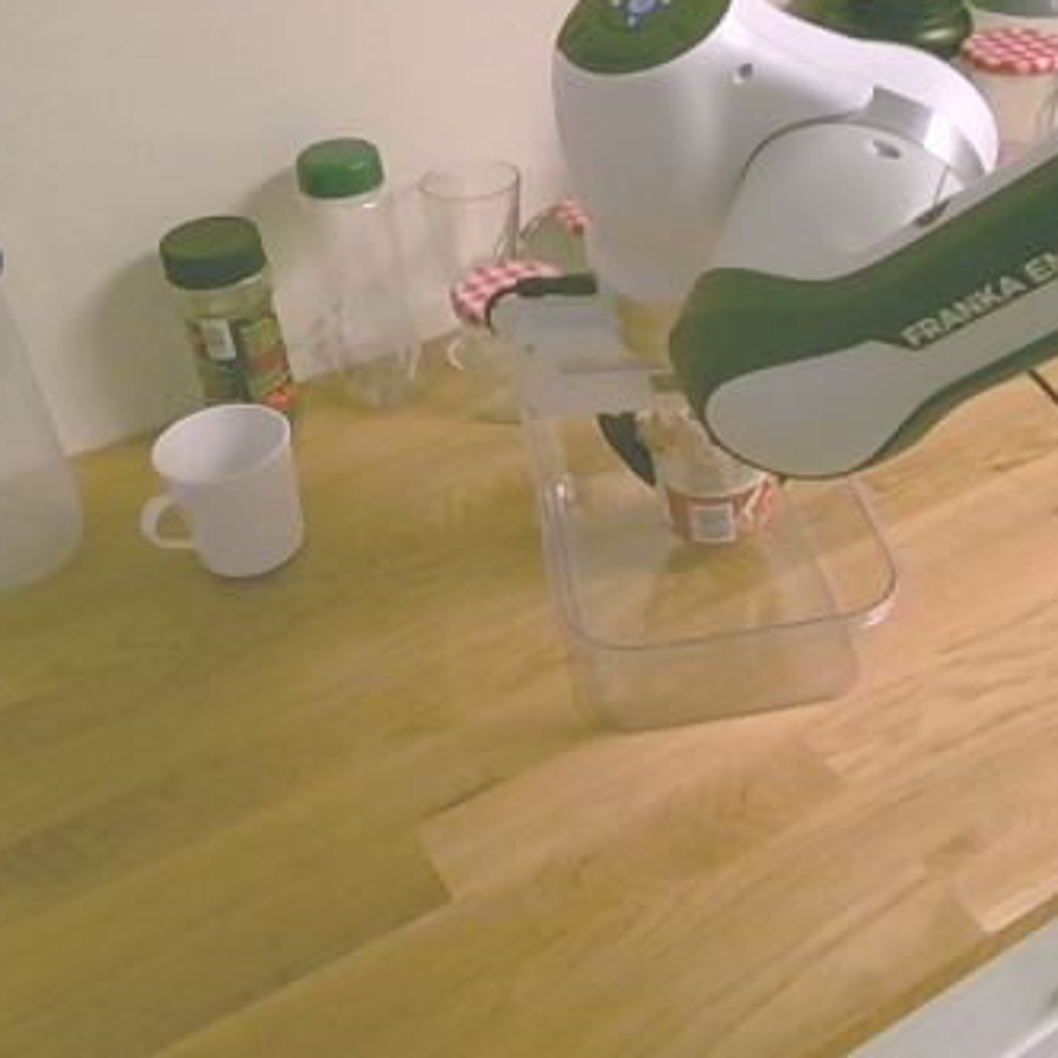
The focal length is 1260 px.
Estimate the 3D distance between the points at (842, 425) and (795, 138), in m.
0.118
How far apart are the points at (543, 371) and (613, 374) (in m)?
0.037
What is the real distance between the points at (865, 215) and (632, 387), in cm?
23.5
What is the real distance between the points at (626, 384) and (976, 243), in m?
0.306
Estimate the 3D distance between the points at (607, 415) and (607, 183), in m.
0.213
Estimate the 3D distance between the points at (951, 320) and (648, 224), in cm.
16.3
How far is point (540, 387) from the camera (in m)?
0.672
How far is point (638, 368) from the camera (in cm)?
65.3
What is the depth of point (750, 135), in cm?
49.3
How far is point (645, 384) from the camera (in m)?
0.664
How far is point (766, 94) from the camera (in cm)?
47.5
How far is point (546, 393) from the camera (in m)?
0.677
